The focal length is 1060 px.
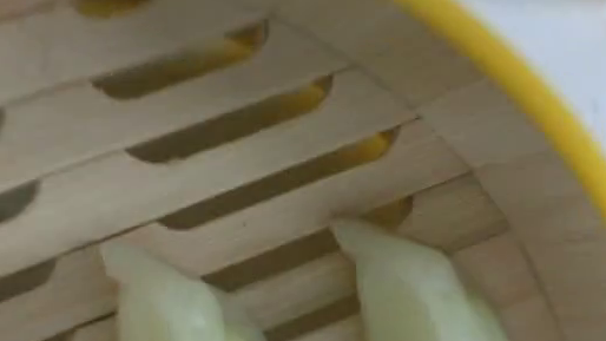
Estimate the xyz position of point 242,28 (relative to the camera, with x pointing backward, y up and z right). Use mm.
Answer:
(-208, 28, -12)

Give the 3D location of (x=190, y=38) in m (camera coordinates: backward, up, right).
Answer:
(-0.203, 0.025, -0.022)

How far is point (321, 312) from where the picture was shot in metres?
0.206

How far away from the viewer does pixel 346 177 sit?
0.212 meters

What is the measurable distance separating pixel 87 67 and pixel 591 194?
0.322 ft

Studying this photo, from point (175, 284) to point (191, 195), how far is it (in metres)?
0.018

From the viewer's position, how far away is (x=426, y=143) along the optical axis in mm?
218

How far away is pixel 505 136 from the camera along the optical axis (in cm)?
21.1

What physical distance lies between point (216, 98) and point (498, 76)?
0.175ft

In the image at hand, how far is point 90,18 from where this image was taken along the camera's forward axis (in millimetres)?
198

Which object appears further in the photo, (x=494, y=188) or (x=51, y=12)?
(x=494, y=188)

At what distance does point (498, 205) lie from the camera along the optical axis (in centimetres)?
22.1

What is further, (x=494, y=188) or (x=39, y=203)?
(x=494, y=188)

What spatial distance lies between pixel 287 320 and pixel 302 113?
4.1 cm

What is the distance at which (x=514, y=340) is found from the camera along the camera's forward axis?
21.9cm

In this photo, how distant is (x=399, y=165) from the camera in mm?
216

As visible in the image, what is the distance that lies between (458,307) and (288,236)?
0.035 metres

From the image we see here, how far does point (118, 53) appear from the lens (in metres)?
0.200

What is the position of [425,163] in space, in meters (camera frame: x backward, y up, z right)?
(-0.218, 0.001, 0.025)

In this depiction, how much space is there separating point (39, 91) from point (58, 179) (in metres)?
0.017
